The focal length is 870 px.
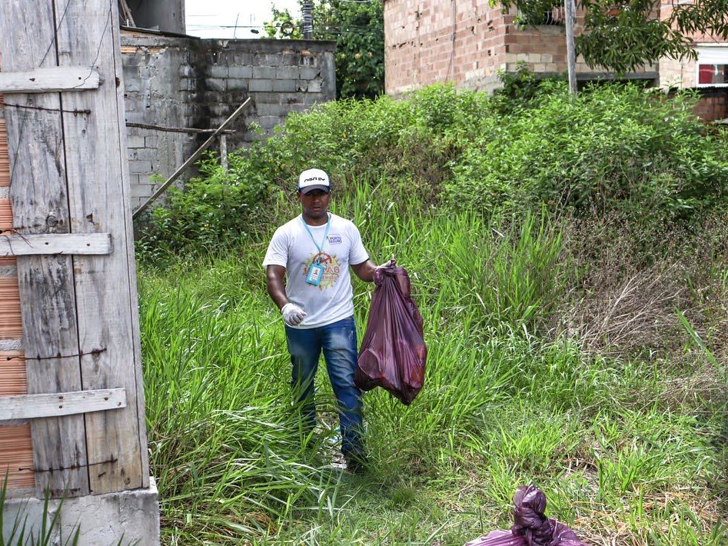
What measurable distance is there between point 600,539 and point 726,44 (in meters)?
26.4

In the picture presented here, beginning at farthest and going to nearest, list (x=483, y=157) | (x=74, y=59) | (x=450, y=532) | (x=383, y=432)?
(x=483, y=157) > (x=383, y=432) > (x=450, y=532) > (x=74, y=59)

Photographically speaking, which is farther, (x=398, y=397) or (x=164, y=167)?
(x=164, y=167)

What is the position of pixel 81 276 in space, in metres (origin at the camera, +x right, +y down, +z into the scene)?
(-1.04, 0.01, 3.23)

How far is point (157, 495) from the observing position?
3449mm

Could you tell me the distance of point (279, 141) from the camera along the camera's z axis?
1062cm

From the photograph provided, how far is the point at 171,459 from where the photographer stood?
13.1ft

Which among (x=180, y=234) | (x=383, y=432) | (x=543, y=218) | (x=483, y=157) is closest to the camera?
(x=383, y=432)

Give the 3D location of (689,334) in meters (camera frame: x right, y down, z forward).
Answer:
(2.25, 0.43, 6.01)

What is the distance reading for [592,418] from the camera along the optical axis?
518 centimetres

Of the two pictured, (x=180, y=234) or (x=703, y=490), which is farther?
(x=180, y=234)

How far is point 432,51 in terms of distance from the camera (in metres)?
15.3

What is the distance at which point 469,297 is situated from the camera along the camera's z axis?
642 centimetres

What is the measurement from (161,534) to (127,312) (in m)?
1.04

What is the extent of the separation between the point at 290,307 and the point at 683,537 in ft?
6.73

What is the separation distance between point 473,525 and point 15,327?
216cm

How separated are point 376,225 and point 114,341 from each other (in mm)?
4895

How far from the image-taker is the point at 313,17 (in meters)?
27.8

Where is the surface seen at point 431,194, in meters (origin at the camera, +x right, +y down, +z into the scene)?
(0.69, -0.80, 8.97)

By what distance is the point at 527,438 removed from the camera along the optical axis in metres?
4.66

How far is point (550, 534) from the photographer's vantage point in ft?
11.0

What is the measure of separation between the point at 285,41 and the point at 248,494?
980 centimetres

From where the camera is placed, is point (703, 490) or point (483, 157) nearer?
point (703, 490)
